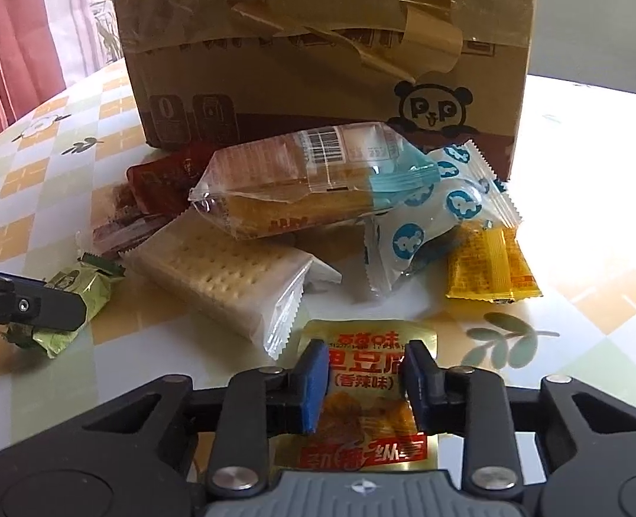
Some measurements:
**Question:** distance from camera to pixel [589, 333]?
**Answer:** 0.173 m

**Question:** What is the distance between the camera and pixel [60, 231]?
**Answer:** 0.279 m

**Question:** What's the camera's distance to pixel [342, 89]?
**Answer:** 0.255 m

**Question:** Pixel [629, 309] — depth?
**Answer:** 0.178 m

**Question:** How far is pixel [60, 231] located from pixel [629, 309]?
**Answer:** 0.357 m

